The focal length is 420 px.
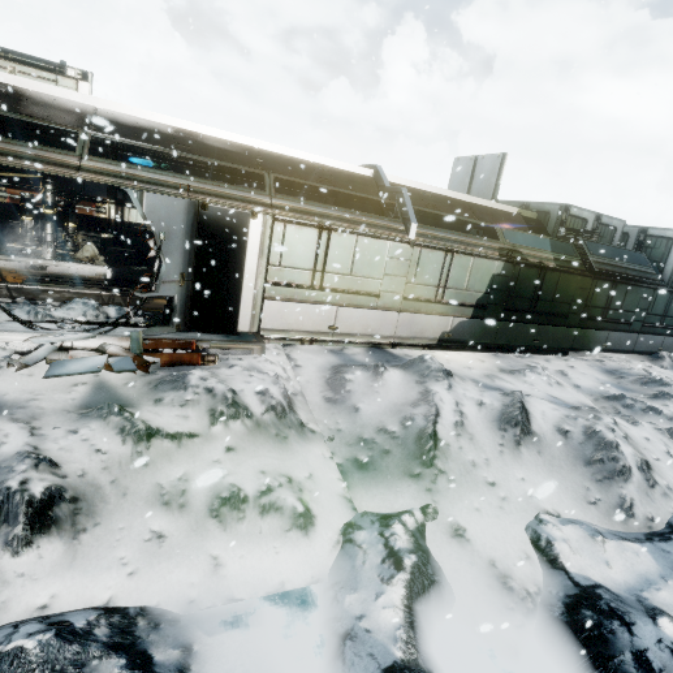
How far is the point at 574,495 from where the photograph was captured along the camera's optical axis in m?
7.01

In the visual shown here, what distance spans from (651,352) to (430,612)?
16.3 meters

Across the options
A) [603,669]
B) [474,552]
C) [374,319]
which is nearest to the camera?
[603,669]

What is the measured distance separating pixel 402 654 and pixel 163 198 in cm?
771

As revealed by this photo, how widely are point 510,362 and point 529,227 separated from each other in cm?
570

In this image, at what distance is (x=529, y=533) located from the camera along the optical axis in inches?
240

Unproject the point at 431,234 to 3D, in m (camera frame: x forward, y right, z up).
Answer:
(11.17, 2.61, 2.77)

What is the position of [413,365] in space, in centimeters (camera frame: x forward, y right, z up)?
(916, 173, -63)

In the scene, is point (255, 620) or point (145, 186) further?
point (145, 186)

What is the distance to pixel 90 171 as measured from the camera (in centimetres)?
802

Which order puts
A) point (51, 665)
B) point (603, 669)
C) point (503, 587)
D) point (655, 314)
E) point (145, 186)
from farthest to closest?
point (655, 314) > point (145, 186) > point (503, 587) > point (603, 669) > point (51, 665)

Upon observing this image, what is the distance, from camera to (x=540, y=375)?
11.0m

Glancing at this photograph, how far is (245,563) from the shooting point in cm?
491

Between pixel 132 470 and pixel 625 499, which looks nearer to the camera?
pixel 132 470

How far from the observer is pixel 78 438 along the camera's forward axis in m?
5.32

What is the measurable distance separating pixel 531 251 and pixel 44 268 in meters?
16.4

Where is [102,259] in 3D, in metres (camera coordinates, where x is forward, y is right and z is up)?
(14.54, -7.86, 2.61)

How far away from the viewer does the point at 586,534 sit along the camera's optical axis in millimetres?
6160

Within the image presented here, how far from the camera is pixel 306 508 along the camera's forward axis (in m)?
5.58

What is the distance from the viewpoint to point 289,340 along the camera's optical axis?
10.1 meters

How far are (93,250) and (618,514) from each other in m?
16.4

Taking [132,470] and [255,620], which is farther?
[132,470]

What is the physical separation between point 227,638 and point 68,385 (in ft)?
15.1
